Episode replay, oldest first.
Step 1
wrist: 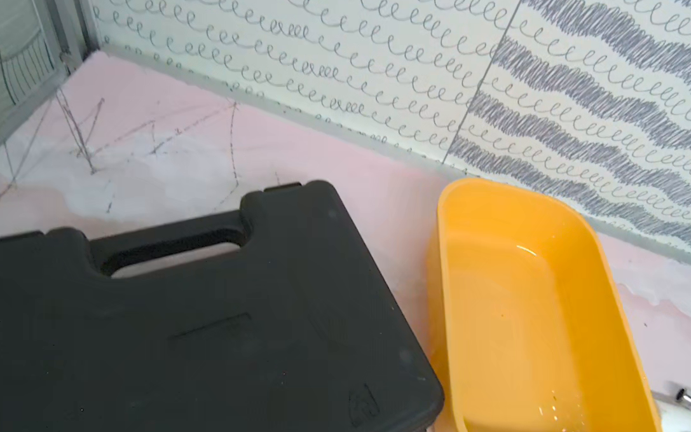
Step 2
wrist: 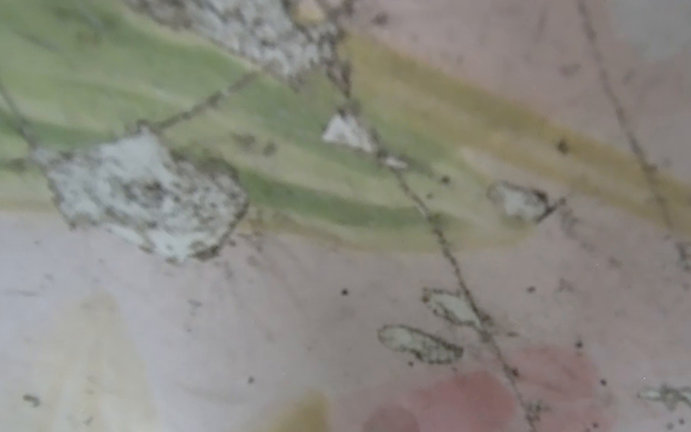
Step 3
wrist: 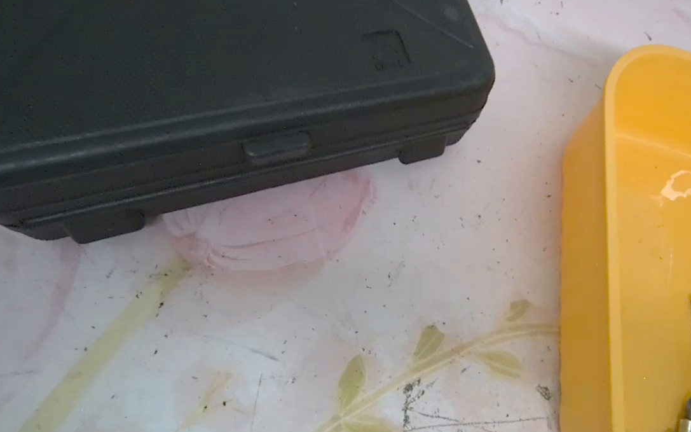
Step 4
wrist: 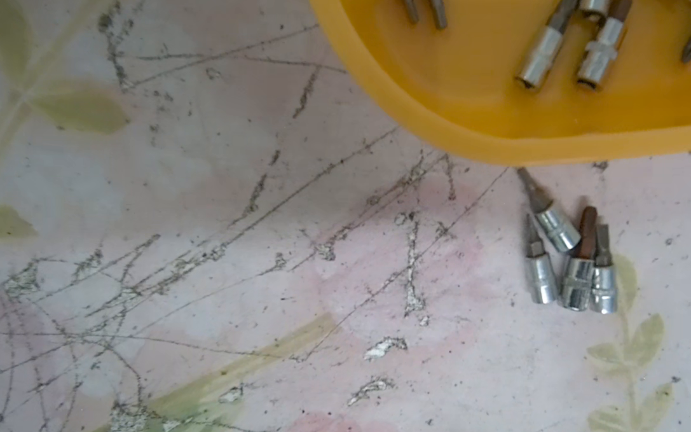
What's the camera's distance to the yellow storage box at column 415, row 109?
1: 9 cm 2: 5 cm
1
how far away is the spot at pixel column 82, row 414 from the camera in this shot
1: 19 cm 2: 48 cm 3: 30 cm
1
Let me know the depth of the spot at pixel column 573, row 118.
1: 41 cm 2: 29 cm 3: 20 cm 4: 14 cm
4
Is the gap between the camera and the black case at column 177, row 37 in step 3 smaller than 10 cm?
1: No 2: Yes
1
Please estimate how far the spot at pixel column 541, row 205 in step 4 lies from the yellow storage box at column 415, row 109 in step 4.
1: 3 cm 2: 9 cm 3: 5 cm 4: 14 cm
2
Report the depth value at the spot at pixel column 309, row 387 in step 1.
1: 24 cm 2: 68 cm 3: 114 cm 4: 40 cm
1
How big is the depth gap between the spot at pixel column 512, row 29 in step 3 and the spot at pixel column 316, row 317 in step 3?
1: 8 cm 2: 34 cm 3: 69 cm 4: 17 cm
1
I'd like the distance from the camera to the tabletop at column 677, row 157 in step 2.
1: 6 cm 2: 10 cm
1
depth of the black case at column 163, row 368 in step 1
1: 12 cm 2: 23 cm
2
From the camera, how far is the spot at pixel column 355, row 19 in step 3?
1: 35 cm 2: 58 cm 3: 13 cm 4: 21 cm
4
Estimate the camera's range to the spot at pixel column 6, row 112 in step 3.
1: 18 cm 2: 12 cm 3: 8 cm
1
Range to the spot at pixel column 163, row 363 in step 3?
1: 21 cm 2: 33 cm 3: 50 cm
1
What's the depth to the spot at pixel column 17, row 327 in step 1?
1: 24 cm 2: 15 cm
1
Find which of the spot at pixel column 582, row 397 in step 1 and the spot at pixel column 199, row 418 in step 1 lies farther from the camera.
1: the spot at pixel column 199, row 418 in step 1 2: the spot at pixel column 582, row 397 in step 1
2
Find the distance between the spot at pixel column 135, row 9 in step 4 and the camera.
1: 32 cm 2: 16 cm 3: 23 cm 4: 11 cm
2
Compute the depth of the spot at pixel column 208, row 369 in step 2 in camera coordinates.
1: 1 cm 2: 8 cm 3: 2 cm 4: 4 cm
2
